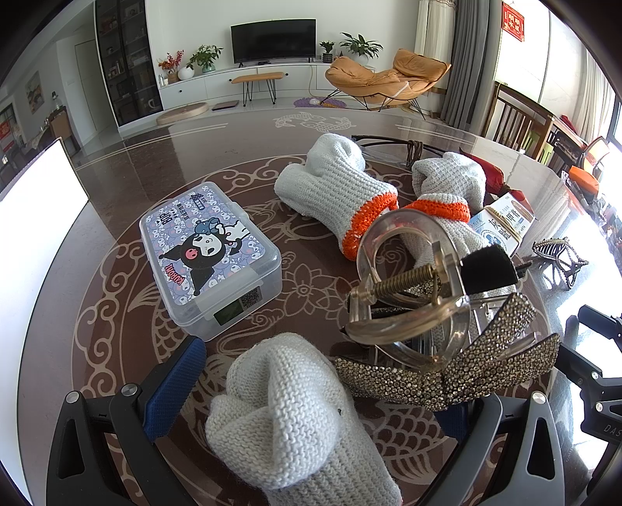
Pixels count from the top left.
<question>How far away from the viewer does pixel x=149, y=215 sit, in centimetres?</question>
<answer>12.4 cm</answer>
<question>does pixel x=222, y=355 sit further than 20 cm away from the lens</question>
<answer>Nope</answer>
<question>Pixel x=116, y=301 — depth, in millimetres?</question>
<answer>124 mm</answer>
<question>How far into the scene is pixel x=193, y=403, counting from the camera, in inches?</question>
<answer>3.7 in</answer>
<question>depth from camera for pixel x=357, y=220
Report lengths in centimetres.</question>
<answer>11.8 cm</answer>
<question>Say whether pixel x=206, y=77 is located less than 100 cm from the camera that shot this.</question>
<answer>Nope</answer>
